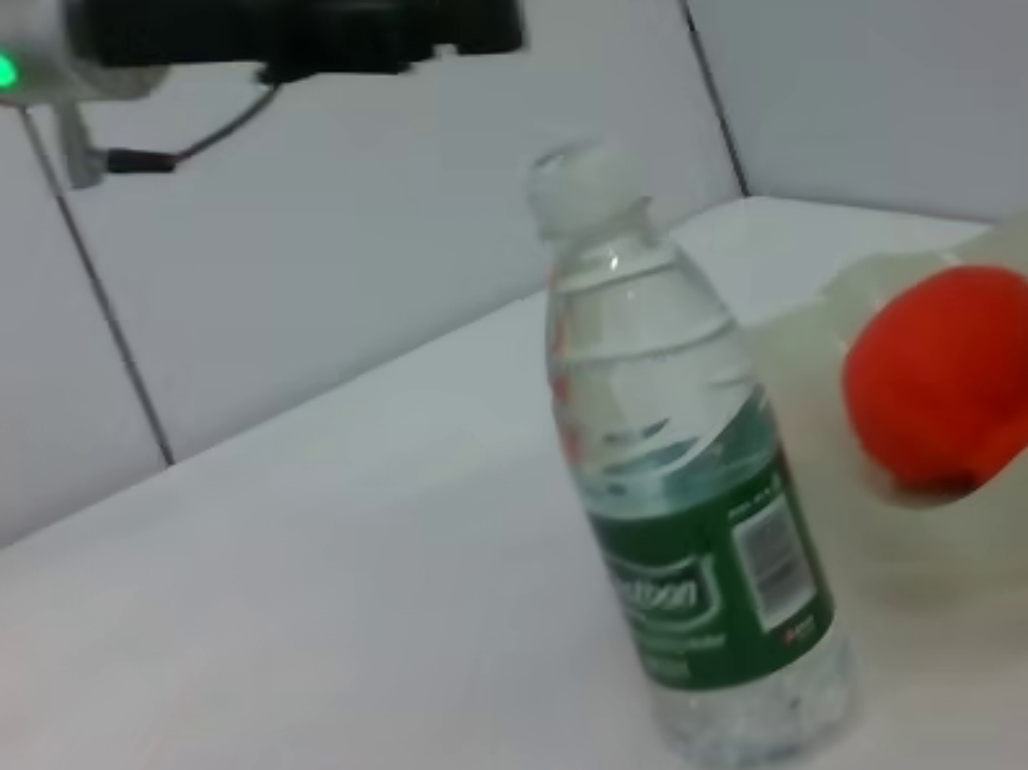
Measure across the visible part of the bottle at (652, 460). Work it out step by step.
Real size ≈ 5.9 cm
Endpoints: (576, 486), (777, 419)
Size in the image = √((777 − 576)² + (486 − 419)²) = 212 px
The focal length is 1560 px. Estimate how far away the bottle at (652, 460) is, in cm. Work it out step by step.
Depth = focal length × real size / size in the image = 1560 × 5.9 / 212 = 43.4 cm
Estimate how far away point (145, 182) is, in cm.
86.1
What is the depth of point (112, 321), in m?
0.861
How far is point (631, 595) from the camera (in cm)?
43.5
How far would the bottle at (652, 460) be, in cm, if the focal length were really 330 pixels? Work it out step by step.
Depth = focal length × real size / size in the image = 330 × 5.9 / 212 = 9.2 cm
